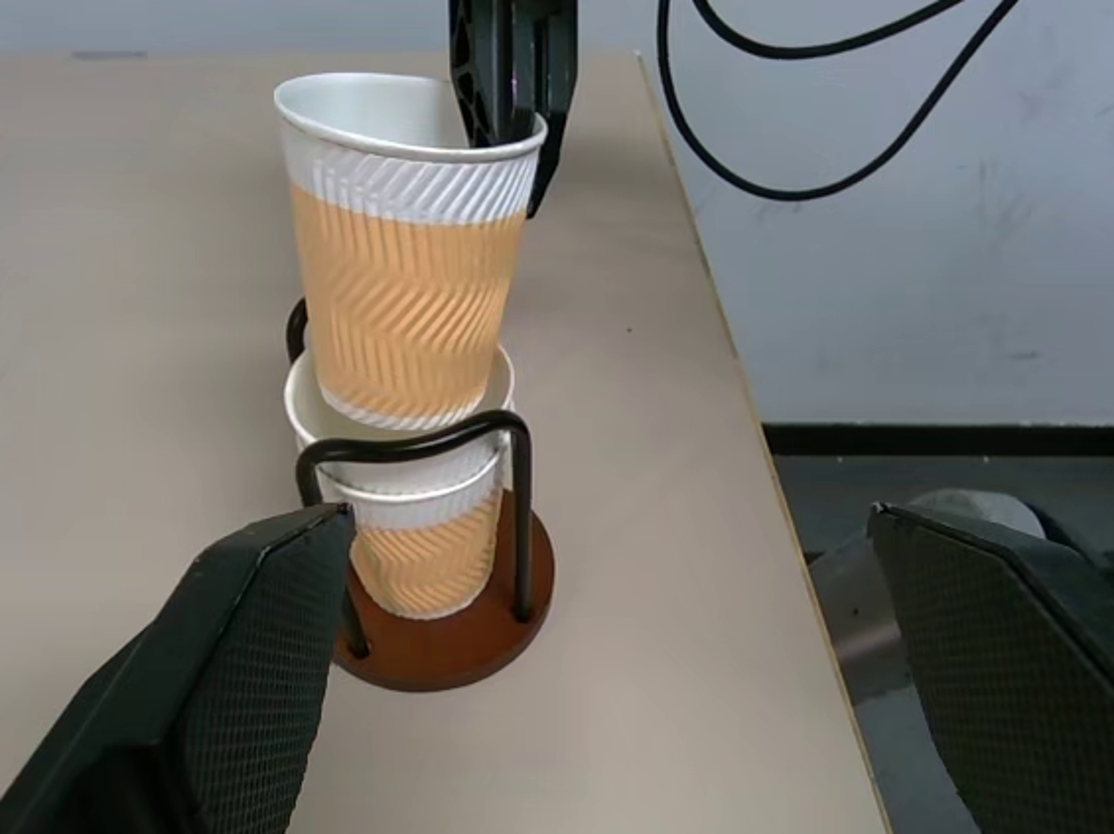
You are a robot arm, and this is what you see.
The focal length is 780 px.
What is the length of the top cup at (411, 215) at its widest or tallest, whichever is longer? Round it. about 10cm
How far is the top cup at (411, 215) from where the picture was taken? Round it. about 19cm
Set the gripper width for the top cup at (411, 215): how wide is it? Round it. about 6cm
